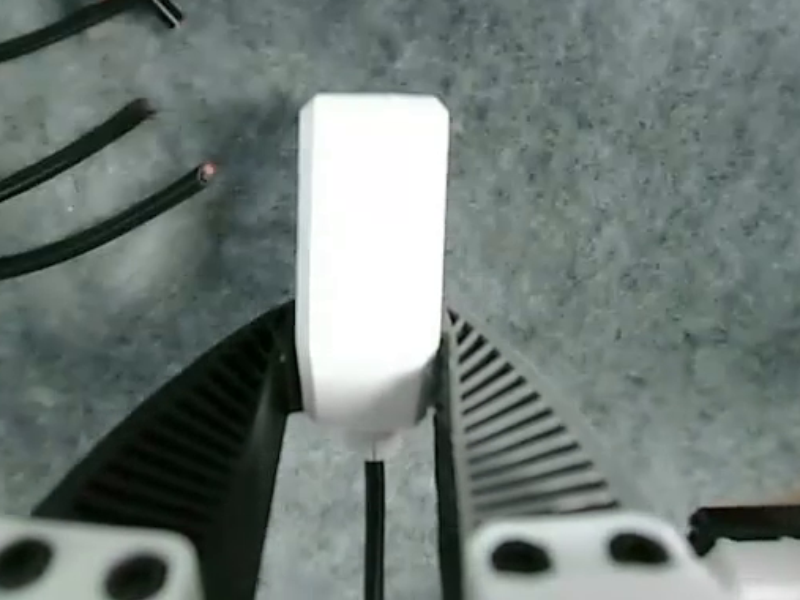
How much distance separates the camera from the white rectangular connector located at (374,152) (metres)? 0.103 m
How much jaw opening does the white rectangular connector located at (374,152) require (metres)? 0.022 m
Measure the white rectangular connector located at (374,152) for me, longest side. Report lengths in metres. 0.056 m
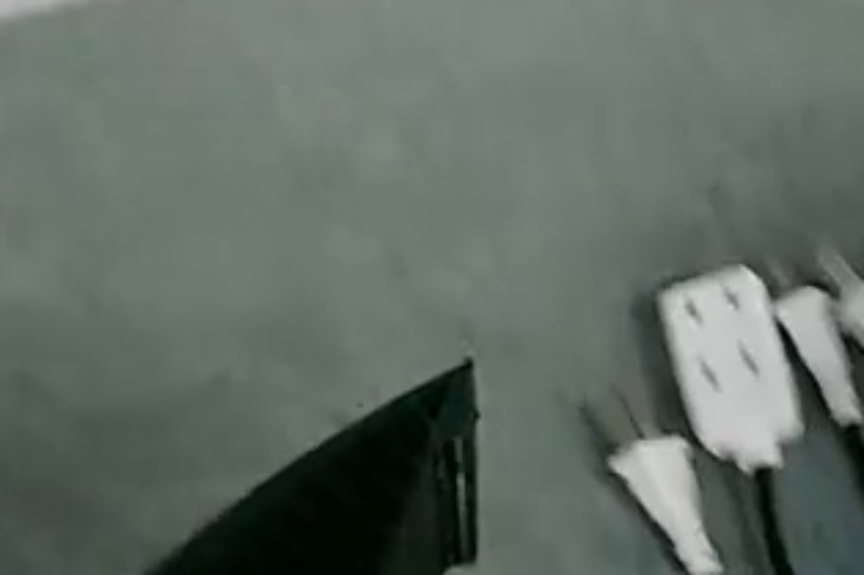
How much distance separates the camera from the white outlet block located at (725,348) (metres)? 0.352 m
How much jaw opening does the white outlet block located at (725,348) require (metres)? 0.030 m
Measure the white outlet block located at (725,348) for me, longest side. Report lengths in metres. 0.056 m
